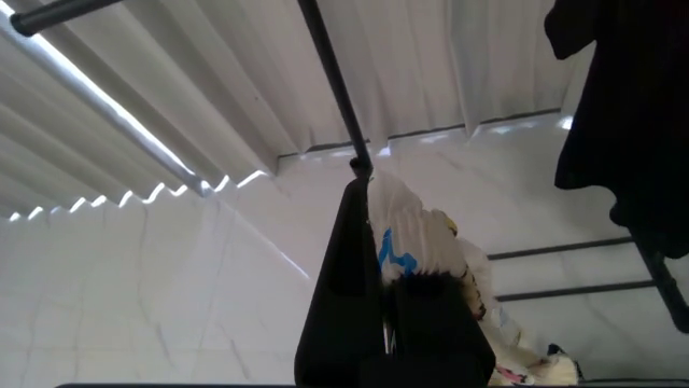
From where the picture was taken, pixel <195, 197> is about 1.77 meters away.
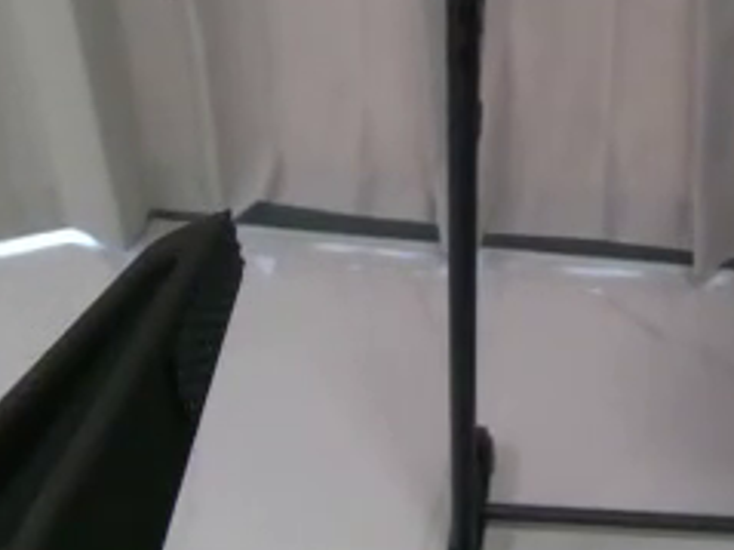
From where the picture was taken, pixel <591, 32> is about 1.44 meters away.
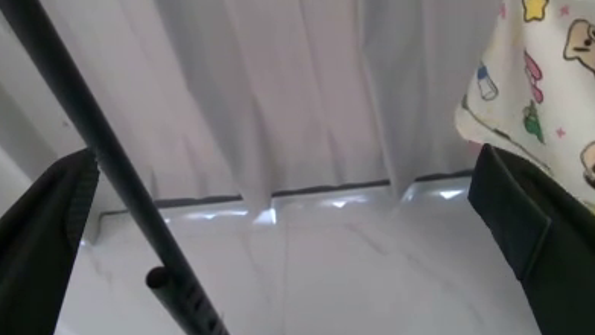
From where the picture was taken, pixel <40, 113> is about 1.18 meters away.
